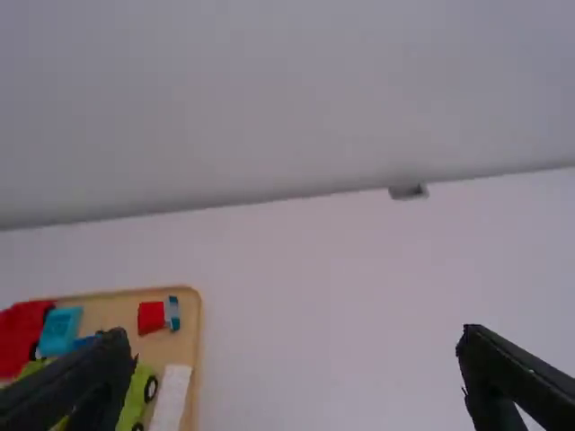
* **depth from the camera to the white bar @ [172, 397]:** 39.5 centimeters.
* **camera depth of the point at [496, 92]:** 52.5 centimeters.
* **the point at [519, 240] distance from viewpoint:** 53.9 centimeters.
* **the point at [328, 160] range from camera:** 58.1 centimeters.
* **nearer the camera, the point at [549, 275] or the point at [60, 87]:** The point at [60, 87].
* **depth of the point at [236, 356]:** 43.4 centimeters.
